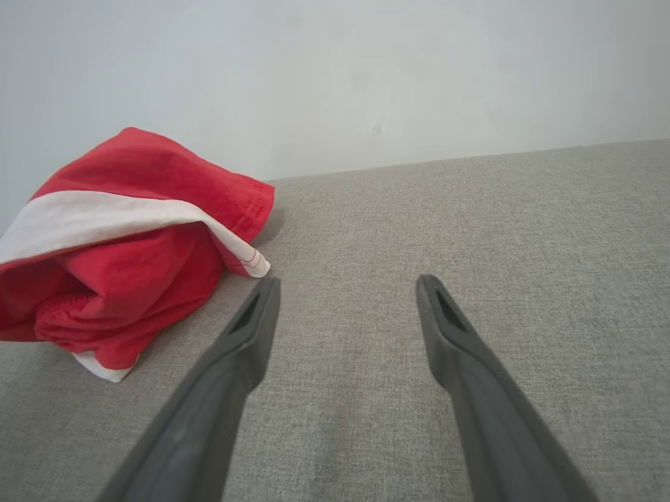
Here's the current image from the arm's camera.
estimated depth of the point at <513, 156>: 35 cm.
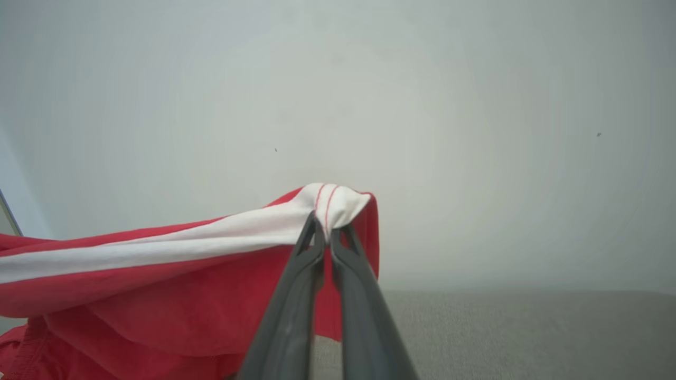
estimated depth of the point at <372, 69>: 39 cm.
